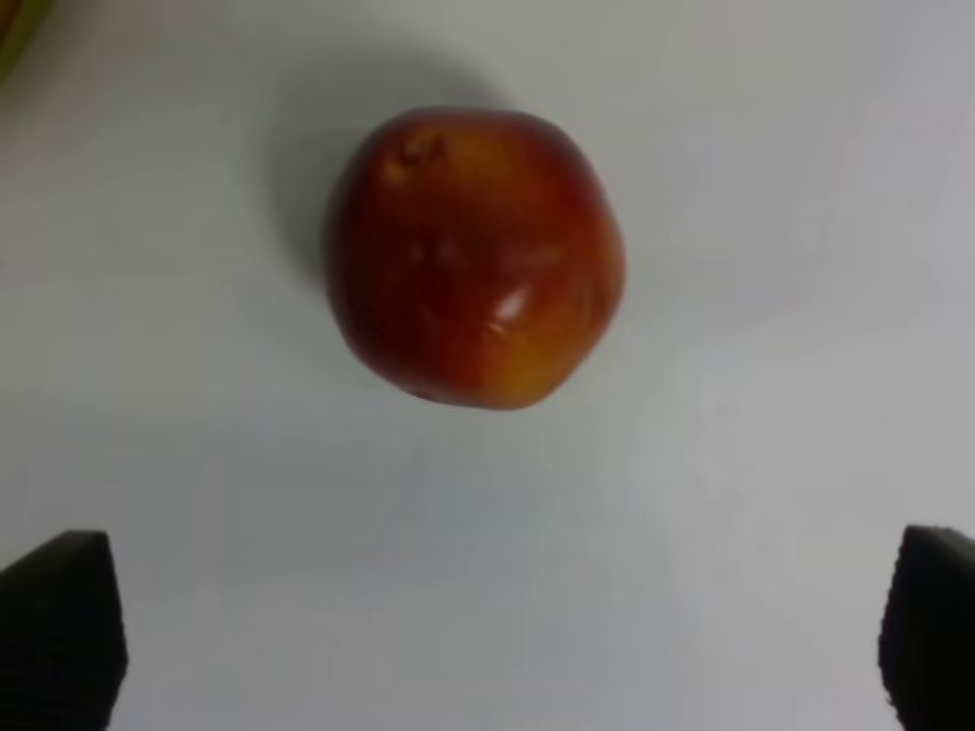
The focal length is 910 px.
[request] Move the end effector until it points at the apple located at (473,247) — how far in each direction, sideways and vertical? (in cm) Leave out the unit. Use signs: + is left and up.
[reply] [0.7, 2.5]
[request] By how much should the gripper move forward to bring its tips level with the apple located at (473,247)? (in cm) Leave out the unit.
[reply] 8.9
